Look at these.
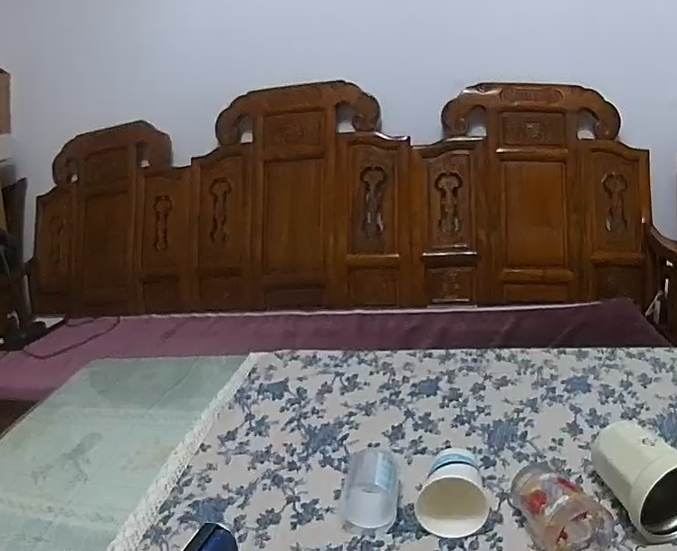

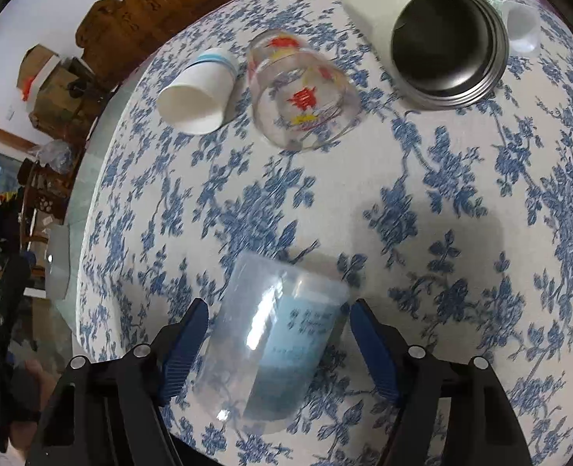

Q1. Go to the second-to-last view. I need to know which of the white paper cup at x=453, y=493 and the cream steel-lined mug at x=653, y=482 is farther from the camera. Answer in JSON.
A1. {"result": "white paper cup"}

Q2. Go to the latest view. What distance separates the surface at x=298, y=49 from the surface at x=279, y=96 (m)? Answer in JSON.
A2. {"result_m": 0.06}

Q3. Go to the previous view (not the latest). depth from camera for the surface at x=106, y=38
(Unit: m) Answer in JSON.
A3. {"result_m": 1.81}

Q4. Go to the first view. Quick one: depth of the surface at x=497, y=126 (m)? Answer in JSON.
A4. {"result_m": 1.56}

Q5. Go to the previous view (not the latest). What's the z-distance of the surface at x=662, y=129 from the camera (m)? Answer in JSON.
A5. {"result_m": 1.45}

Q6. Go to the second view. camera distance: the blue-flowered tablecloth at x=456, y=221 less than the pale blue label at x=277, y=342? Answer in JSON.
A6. {"result": false}

